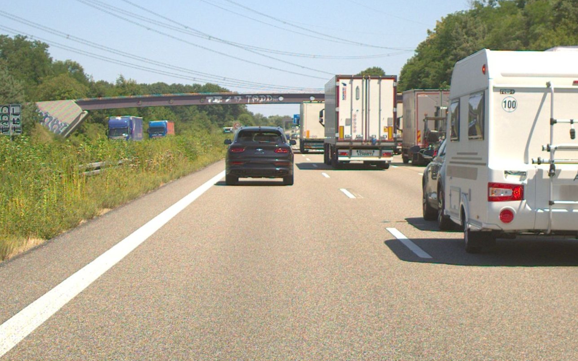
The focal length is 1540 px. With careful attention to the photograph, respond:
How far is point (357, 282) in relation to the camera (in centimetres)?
1572

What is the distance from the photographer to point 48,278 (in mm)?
15994

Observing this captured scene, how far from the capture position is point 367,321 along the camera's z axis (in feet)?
41.2

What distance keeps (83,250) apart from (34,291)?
4.97 meters

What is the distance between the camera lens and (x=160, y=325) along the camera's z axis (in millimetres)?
12193

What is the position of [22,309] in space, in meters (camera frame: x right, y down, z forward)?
(-2.28, 1.10, 13.20)

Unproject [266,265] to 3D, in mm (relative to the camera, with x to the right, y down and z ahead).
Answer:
(-258, 972, 17716)

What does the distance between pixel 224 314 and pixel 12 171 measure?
12023 mm

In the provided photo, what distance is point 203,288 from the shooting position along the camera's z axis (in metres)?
15.1

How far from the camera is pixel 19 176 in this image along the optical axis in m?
24.4

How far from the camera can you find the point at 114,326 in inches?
477

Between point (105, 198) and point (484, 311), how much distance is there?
1710 centimetres

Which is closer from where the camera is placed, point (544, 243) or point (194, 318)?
point (194, 318)

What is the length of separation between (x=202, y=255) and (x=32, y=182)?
199 inches

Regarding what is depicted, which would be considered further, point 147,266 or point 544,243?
point 544,243

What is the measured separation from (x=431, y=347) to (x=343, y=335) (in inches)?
34.3

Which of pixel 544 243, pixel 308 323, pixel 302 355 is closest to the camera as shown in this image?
pixel 302 355

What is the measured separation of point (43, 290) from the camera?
1478 cm

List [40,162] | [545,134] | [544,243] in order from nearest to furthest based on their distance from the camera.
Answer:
[545,134] → [544,243] → [40,162]

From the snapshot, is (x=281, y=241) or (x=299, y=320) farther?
(x=281, y=241)

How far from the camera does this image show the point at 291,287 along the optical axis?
15.0m

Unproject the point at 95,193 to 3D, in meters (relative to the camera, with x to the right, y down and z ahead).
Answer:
(-3.65, 0.24, 29.02)

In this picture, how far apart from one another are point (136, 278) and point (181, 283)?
0.63 m
